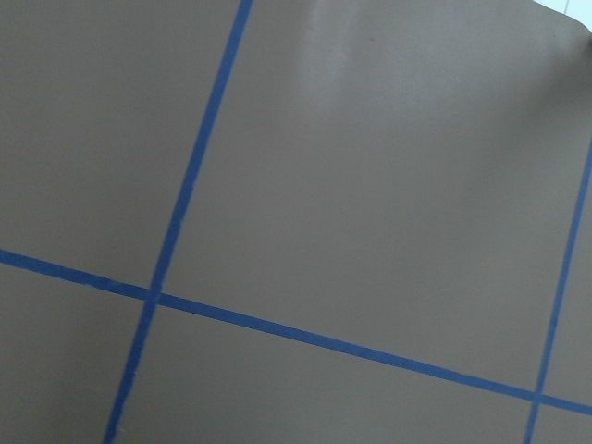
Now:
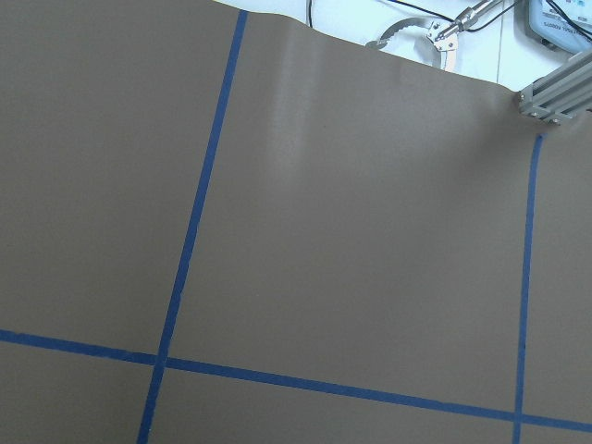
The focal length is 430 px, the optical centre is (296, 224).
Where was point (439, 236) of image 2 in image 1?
[485, 190]
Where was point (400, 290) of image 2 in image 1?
[432, 247]
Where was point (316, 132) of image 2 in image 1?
[361, 48]
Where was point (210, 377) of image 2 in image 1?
[208, 321]
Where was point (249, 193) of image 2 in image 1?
[273, 112]
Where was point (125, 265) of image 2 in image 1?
[118, 179]
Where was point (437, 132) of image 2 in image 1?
[499, 68]
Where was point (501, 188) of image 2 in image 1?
[561, 144]
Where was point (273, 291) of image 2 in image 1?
[290, 232]
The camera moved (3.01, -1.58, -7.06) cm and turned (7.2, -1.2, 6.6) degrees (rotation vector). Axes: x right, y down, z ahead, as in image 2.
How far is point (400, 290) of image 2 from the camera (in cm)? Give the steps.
In image 1: (432, 247)
Lens distortion: small
Without the rotation = (432, 247) rotated by (-7.2, 1.2, -6.6) degrees = (449, 285)
Shift in x = 449 - 400 = 49 px
Pixels from centre = 449 - 296 = 153 px
Depth = (focal length * move right - pixels from centre * move ahead) / shift = (430 * 3.01 - 153 * (-7.06)) / 49 = (1294.3 - (-1080.18)) / 49 = 2374.48 / 49 = 48.5 cm
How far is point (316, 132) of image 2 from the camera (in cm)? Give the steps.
In image 1: (361, 48)
Lens distortion: small
Without the rotation = (361, 48) rotated by (-7.2, 1.2, -6.6) degrees = (350, 101)
Shift in x = 350 - 316 = 34 px
Pixels from centre = 350 - 296 = 54 px
Depth = (focal length * move right - pixels from centre * move ahead) / shift = (430 * 3.01 - 54 * (-7.06)) / 34 = (1294.3 - (-381.24)) / 34 = 1675.54 / 34 = 49.3 cm
